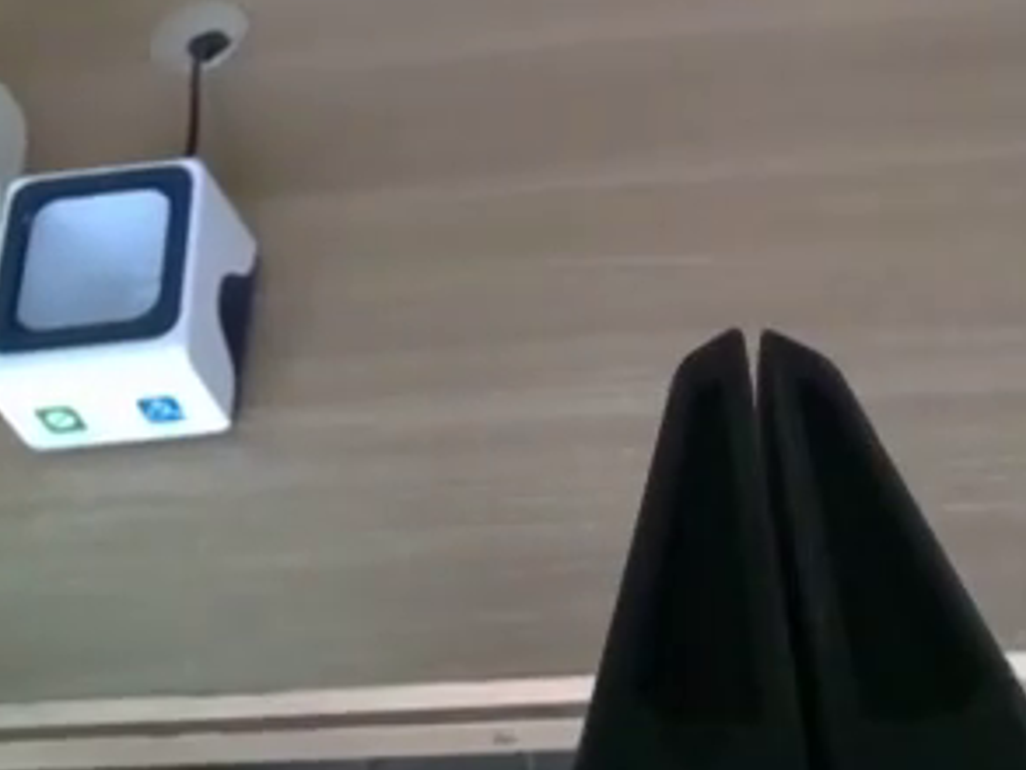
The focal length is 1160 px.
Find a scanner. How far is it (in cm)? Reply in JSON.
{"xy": [106, 306], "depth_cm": 48.7}
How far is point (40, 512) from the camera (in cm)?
50.4
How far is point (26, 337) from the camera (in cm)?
48.4
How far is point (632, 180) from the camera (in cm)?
57.5
